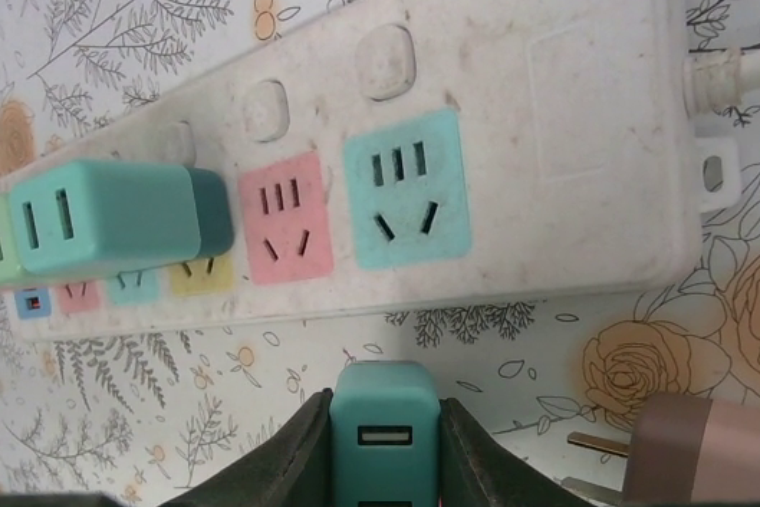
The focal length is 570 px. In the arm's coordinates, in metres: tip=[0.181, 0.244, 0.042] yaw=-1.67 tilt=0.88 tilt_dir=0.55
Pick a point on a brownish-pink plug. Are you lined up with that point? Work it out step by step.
Brownish-pink plug: pixel (736, 453)
Spot straight below the gripper: (451, 382)
Offset right in the picture ≈ 0.079 m
Offset up in the picture ≈ 0.005 m, after correcting for the viewing angle (in raw pixels, the point is below the landing spot)
Picture right, in the arm's axes = (cos(yaw), sin(yaw)) = (cos(-1.67), sin(-1.67)) = (-0.099, -0.995)
Picture up, in the arm's axes = (-sin(yaw), cos(yaw)) = (0.995, -0.099)
Move = offset right × picture right + offset up × picture up = 0.079 × (-0.099, -0.995) + 0.005 × (0.995, -0.099) = (-0.003, -0.079) m
Goal = tip + move = (0.181, 0.244) + (-0.003, -0.079) = (0.178, 0.165) m
Distance to move = √((-0.003)² + (-0.079)²) = 0.079 m
Lined up (within 0.02 m)? 0.079 ≥ 0.02, so no
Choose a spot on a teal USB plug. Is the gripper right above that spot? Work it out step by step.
Teal USB plug: pixel (387, 458)
Spot straight below the gripper: (451, 382)
Offset right in the picture ≈ 0.013 m, after correcting for the viewing angle (in raw pixels, the point is left of the landing spot)
Offset up in the picture ≈ -0.004 m
Picture right, in the arm's axes = (cos(yaw), sin(yaw)) = (cos(-1.67), sin(-1.67)) = (-0.099, -0.995)
Picture up, in the arm's axes = (-sin(yaw), cos(yaw)) = (0.995, -0.099)
Move = offset right × picture right + offset up × picture up = 0.013 × (-0.099, -0.995) + (-0.004) × (0.995, -0.099) = (-0.005, -0.013) m
Goal = tip + move = (0.181, 0.244) + (-0.005, -0.013) = (0.176, 0.231) m
Distance to move = √((-0.005)² + (-0.013)²) = 0.014 m
Lined up (within 0.02 m)? 0.014 < 0.02, so yes
